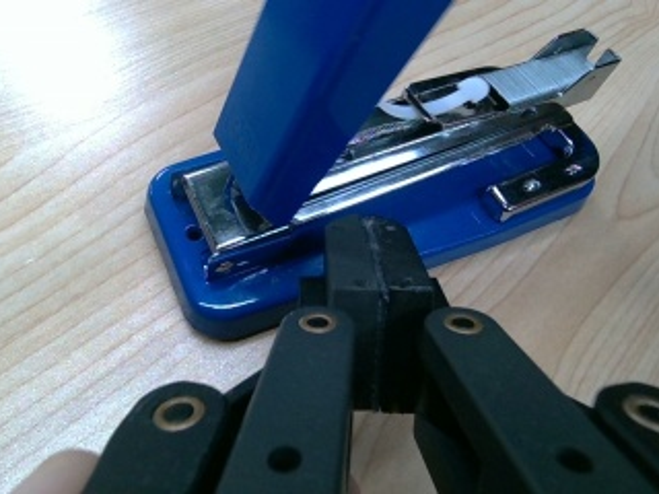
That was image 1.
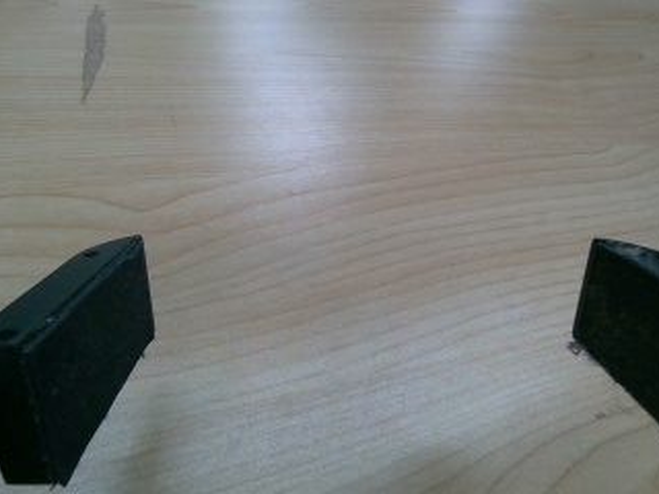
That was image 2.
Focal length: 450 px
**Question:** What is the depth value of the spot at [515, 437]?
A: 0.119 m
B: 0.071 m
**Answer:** A

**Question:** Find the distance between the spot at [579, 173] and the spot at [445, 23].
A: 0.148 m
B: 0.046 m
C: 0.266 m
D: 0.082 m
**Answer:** A

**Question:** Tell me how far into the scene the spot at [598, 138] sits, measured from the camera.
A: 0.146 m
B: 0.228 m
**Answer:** B

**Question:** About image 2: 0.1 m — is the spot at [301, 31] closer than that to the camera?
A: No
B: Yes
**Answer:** A

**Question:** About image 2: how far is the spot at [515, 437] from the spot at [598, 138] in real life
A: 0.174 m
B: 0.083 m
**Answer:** A

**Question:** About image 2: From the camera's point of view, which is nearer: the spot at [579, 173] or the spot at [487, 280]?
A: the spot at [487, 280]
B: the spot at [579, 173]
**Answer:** A

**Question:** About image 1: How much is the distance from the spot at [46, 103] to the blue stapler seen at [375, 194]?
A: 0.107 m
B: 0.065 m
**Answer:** A

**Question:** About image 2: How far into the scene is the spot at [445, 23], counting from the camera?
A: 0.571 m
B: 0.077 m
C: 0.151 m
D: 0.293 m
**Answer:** D

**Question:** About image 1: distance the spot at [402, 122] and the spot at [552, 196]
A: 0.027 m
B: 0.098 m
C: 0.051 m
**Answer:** C

